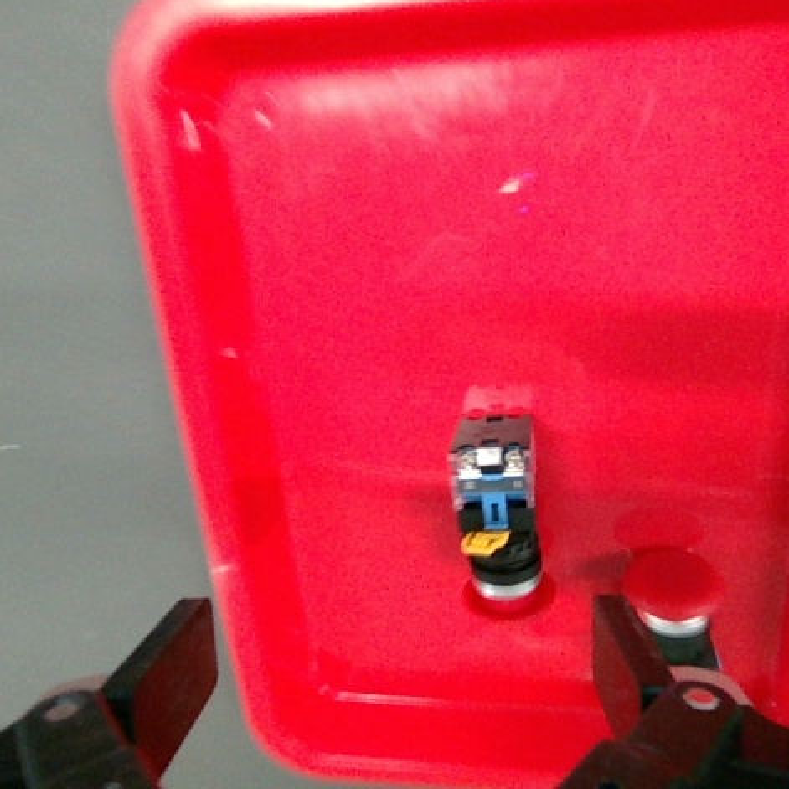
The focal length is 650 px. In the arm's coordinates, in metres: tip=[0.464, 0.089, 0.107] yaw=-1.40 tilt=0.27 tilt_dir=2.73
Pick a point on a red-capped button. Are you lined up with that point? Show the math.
Red-capped button: pixel (667, 583)
Spot straight below the gripper: (451, 496)
Error right in the picture ≈ 0.084 m
Error up in the picture ≈ -0.044 m
Picture right, in the arm's axes = (cos(yaw), sin(yaw)) = (cos(-1.40), sin(-1.40)) = (0.170, -0.985)
Picture up, in the arm's axes = (-sin(yaw), cos(yaw)) = (0.985, 0.170)
Move = error right × picture right + error up × picture up = 0.084 × (0.170, -0.985) + (-0.044) × (0.985, 0.170) = (-0.029, -0.090) m
Target = tip + move = (0.464, 0.089) + (-0.029, -0.090) = (0.435, -0.001) m
Distance to move = √((-0.029)² + (-0.090)²) = 0.095 m
Lined up (within 0.02 m)? 0.095 ≥ 0.02, so no
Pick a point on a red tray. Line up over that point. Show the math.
Red tray: pixel (655, 215)
Spot straight below the gripper: (451, 496)
Error right in the picture ≈ 0.072 m
Error up in the picture ≈ 0.097 m
Picture right, in the arm's axes = (cos(yaw), sin(yaw)) = (cos(-1.40), sin(-1.40)) = (0.170, -0.985)
Picture up, in the arm's axes = (-sin(yaw), cos(yaw)) = (0.985, 0.170)
Move = error right × picture right + error up × picture up = 0.072 × (0.170, -0.985) + 0.097 × (0.985, 0.170) = (0.108, -0.054) m
Target = tip + move = (0.464, 0.089) + (0.108, -0.054) = (0.572, 0.035) m
Distance to move = √(0.108² + (-0.054)²) = 0.121 m
Lined up to begin with (within 0.02 m)? 0.121 ≥ 0.02, so no
